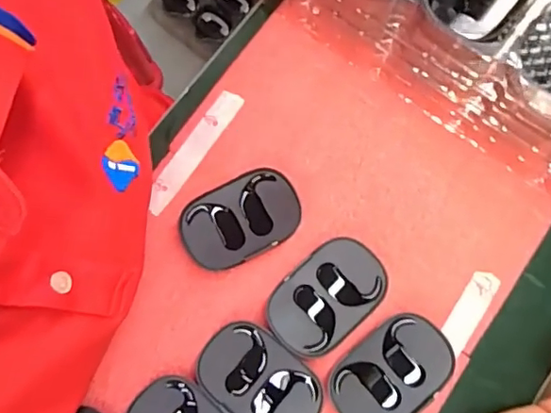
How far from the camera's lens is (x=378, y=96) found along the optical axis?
43.9 cm

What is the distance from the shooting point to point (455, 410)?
1.279ft

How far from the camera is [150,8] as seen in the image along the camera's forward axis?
1.197 m

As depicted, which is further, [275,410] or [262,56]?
[262,56]

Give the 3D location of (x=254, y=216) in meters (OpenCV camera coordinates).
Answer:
(-0.016, 0.007, 0.405)

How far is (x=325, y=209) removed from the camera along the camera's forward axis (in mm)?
420

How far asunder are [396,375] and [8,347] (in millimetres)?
244

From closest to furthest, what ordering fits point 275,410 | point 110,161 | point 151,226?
point 110,161
point 275,410
point 151,226

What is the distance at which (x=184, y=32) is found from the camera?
1.200m

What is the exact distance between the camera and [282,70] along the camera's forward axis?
1.461ft

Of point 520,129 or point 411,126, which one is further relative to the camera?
point 411,126

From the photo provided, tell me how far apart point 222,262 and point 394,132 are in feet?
0.554

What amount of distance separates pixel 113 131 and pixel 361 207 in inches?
8.18

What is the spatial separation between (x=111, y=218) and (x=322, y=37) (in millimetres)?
245

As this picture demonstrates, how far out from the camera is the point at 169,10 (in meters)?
1.192

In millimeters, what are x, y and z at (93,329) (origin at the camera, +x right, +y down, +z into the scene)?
(-104, 71, 315)

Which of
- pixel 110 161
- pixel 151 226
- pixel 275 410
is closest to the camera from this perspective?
pixel 110 161

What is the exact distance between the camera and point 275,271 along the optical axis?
1.330 ft

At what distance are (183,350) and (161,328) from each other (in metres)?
0.023

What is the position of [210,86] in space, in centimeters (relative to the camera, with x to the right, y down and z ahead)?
(-5.2, -9.6, 44.0)

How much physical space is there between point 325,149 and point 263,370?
172 mm

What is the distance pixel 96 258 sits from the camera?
0.991ft
